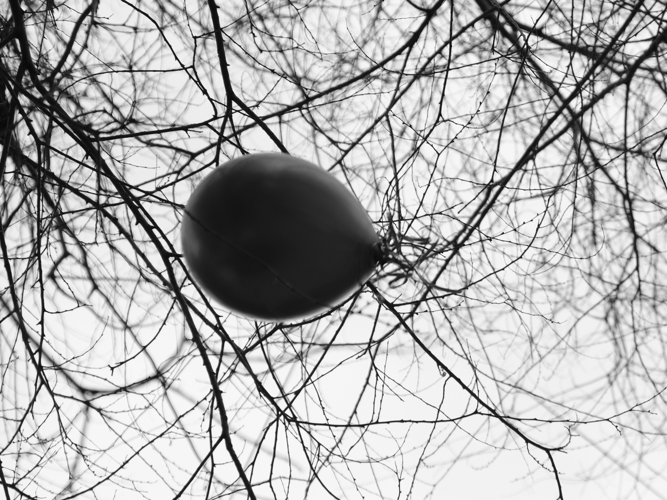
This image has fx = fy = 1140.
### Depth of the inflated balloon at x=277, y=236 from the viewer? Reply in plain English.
The estimated depth of the inflated balloon at x=277, y=236 from the camera is 1.66 m.

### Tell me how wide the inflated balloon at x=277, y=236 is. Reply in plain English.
Width-wise, the inflated balloon at x=277, y=236 comes in at 0.24 m.

